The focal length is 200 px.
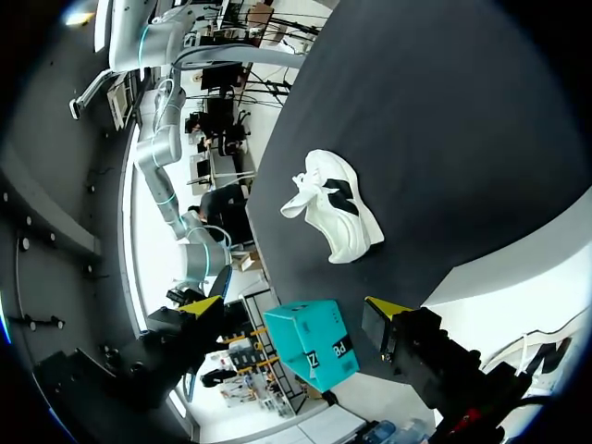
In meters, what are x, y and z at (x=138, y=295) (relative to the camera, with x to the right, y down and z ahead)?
(-2.468, 1.088, 2.216)

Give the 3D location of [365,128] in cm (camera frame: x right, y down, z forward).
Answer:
(15.2, -21.0, 35.9)

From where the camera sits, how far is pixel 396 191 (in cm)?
33.5

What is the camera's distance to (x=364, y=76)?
309 millimetres

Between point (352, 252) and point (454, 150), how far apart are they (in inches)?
10.49

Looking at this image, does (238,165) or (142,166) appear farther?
(238,165)

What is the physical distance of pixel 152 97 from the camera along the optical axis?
3019 millimetres

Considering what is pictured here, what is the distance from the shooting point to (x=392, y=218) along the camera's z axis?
1.168 feet

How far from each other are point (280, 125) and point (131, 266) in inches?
125.65

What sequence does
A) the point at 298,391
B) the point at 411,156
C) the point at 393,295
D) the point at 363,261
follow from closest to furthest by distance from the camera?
the point at 411,156
the point at 393,295
the point at 363,261
the point at 298,391

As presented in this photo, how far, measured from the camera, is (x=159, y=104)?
545mm

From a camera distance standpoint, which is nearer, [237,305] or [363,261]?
[363,261]

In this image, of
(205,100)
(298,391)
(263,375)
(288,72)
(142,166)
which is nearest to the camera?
(142,166)

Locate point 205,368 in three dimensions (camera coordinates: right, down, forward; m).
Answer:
(-1.477, 2.369, 2.377)

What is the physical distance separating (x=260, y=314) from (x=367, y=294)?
3081 mm

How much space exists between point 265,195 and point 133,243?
3242 mm

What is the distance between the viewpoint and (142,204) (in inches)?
115.37

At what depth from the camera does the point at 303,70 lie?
18.49 inches

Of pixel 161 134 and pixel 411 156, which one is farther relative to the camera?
pixel 161 134

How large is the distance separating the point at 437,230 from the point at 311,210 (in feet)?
0.859

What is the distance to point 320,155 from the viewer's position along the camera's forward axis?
448mm

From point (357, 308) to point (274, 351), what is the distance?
3175 mm

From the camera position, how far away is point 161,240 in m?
2.910
